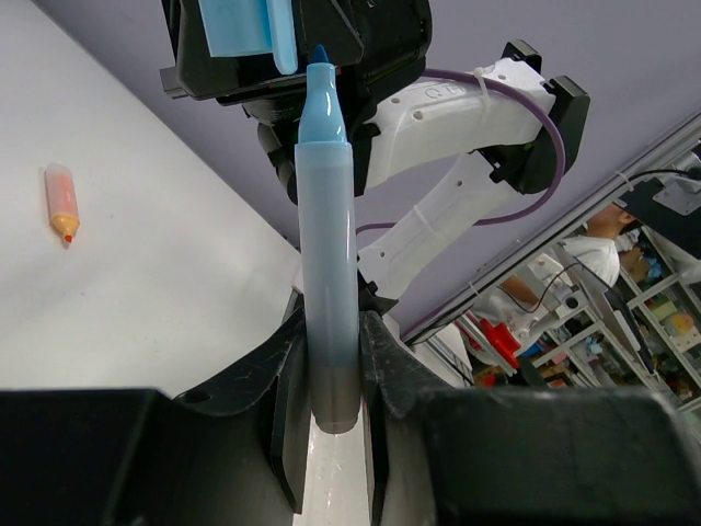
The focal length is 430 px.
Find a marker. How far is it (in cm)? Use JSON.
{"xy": [326, 241], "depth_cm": 11.0}
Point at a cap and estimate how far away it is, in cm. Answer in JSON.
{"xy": [246, 27], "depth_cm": 9.9}
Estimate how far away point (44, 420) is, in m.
0.033
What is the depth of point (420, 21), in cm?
24.8
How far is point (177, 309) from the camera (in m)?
0.455
